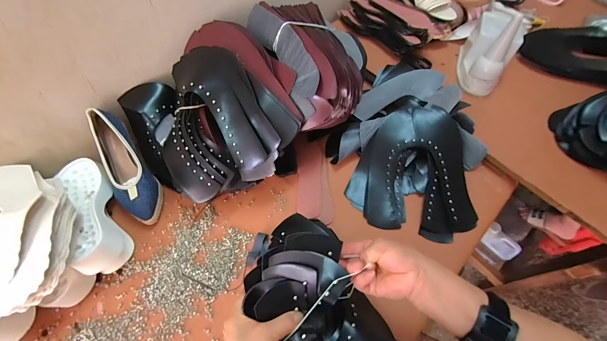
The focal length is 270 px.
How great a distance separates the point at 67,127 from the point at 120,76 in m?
0.136

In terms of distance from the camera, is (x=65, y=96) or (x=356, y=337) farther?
(x=65, y=96)

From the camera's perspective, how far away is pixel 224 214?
55.8cm

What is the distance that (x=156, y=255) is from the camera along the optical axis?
0.511 m

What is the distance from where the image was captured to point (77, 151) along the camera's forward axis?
1.787ft

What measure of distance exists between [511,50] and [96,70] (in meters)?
0.899

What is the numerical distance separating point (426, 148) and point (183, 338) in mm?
582

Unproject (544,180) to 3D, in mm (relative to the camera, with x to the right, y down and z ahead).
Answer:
(635, 26, 721)

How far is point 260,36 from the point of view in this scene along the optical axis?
1.901 feet

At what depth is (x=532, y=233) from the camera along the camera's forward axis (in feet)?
3.866

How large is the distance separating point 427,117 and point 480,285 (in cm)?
92.5

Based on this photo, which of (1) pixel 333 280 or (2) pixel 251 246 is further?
(2) pixel 251 246

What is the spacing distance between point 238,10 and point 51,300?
0.656 meters

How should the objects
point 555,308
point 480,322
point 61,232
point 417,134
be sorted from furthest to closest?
1. point 555,308
2. point 417,134
3. point 61,232
4. point 480,322

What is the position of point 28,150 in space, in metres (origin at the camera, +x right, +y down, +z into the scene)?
(-0.496, -0.037, 0.494)

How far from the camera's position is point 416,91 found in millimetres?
695

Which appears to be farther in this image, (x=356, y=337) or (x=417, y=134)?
(x=417, y=134)

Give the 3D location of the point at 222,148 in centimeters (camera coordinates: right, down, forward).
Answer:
(-15.2, -4.0, 51.2)

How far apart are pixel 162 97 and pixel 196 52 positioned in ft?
0.407

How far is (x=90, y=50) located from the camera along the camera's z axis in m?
0.473

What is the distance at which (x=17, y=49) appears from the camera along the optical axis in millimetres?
408

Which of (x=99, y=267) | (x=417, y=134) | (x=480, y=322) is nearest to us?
(x=480, y=322)

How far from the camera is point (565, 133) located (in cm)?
62.2
